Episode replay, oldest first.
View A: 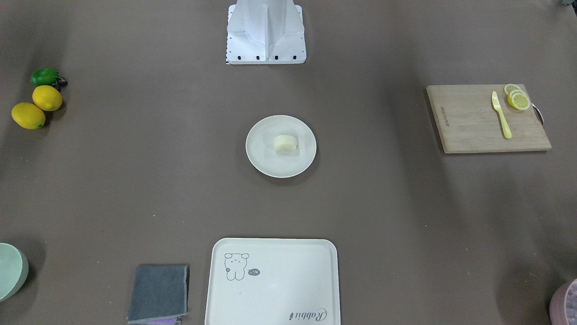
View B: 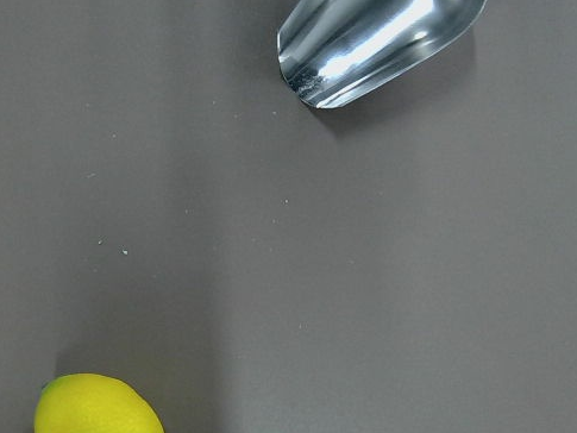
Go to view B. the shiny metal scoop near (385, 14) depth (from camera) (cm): 36
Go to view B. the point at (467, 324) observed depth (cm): 38
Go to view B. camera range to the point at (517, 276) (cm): 38
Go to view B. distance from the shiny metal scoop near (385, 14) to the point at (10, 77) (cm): 27
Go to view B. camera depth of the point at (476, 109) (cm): 38
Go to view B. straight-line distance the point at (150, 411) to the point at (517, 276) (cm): 26
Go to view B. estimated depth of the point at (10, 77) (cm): 39
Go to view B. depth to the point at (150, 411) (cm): 34
